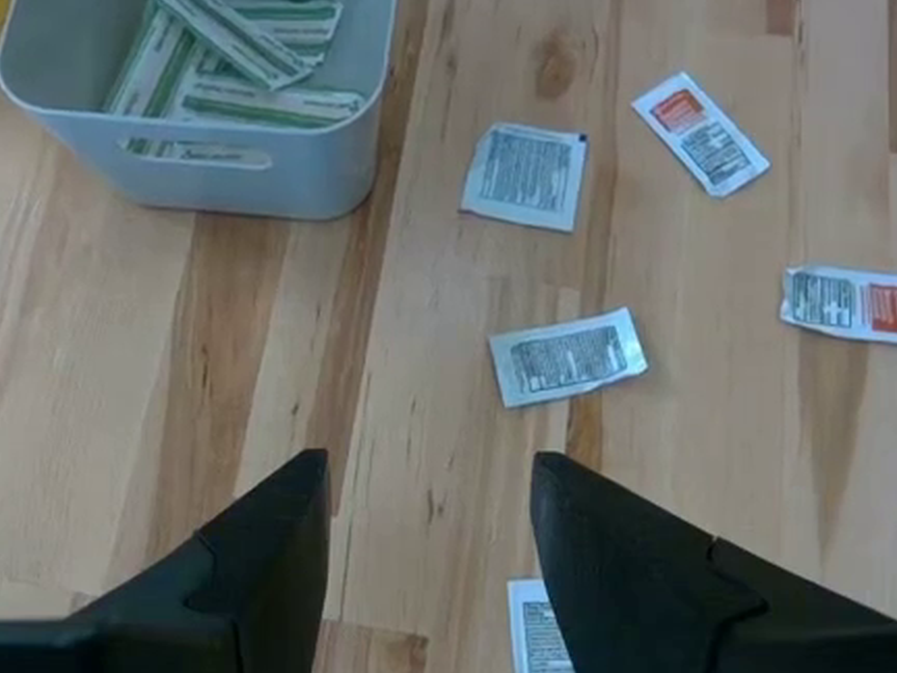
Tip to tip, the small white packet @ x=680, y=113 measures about 6.1 centimetres.
